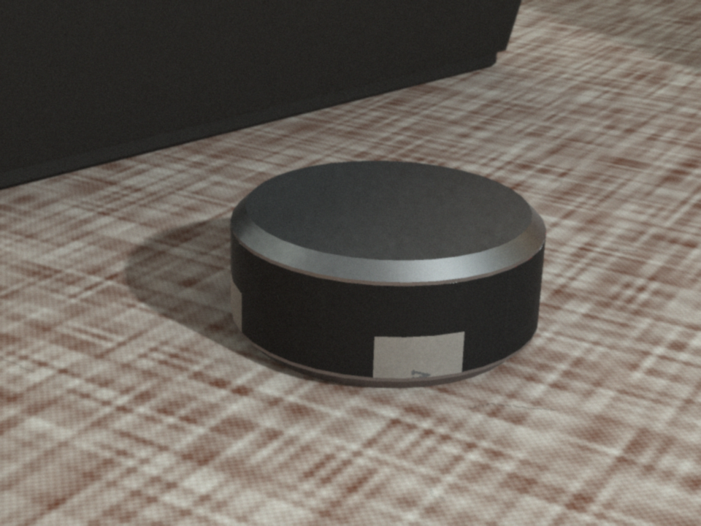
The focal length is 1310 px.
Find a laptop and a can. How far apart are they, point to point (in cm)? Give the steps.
Laptop: pixel (212, 68), depth ≈ 49.9 cm
Can: pixel (386, 272), depth ≈ 31.7 cm
Difference in the image plane ≈ 9.8 cm
Depth difference = 49.9 - 31.7 = 18.2 cm
Straight-line distance = √(difference in the image plane² + depth difference²) = √(9.8² + 18.2²) = 20.7 cm
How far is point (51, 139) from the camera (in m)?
0.462
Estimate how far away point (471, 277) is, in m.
0.321
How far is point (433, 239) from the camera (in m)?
0.332
